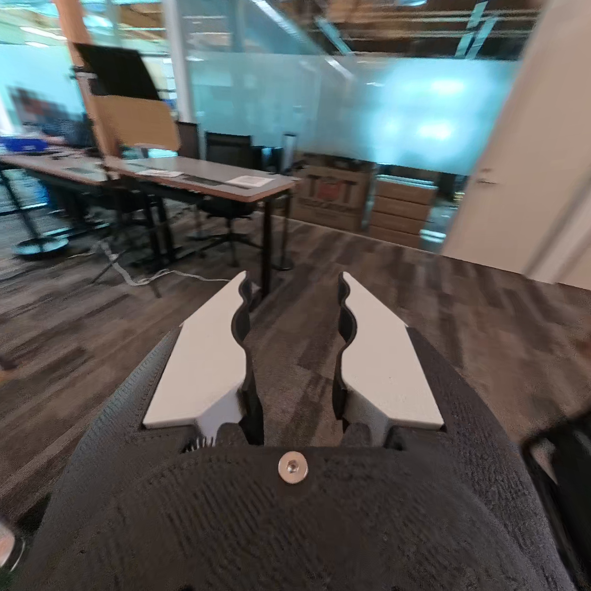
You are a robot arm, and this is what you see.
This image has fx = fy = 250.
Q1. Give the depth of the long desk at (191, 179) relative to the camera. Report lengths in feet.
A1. Approximately 5.0 feet.

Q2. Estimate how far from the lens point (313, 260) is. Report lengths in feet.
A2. Approximately 9.0 feet.

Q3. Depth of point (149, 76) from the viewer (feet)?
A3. Approximately 3.8 feet.

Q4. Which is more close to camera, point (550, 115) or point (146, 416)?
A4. Point (146, 416).

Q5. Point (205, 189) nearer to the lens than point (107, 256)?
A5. Yes.

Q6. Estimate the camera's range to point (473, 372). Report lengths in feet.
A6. Approximately 5.3 feet.

